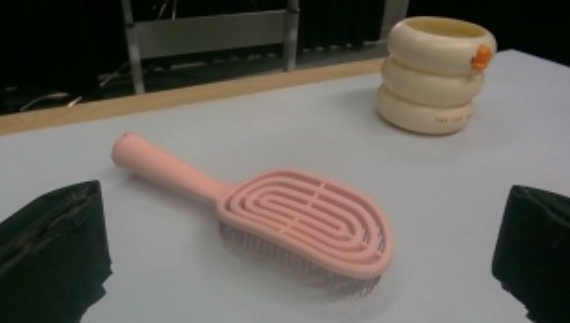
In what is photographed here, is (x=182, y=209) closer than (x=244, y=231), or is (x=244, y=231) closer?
(x=244, y=231)

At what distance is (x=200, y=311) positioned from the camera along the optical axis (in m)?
0.223

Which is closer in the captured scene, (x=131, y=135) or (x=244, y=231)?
(x=244, y=231)

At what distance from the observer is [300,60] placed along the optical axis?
243.0cm

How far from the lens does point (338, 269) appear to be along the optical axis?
217mm

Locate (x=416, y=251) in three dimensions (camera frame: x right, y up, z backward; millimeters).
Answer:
(91, -63, -277)

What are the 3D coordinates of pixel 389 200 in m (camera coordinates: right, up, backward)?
(0.084, -0.032, -0.325)

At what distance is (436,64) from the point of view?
15.04 inches

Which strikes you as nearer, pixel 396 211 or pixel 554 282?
pixel 554 282

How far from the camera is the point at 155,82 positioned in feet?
6.684

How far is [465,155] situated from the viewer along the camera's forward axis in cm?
39.4

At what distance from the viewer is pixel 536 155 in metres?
0.402

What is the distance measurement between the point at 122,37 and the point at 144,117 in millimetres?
1478

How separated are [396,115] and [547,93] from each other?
261 millimetres

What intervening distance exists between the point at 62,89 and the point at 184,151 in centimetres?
160.7

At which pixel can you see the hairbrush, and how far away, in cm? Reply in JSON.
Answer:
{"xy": [287, 215], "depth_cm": 25.3}

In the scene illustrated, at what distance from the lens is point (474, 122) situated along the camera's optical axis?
45.8 centimetres

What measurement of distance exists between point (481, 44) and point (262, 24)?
1.606 meters
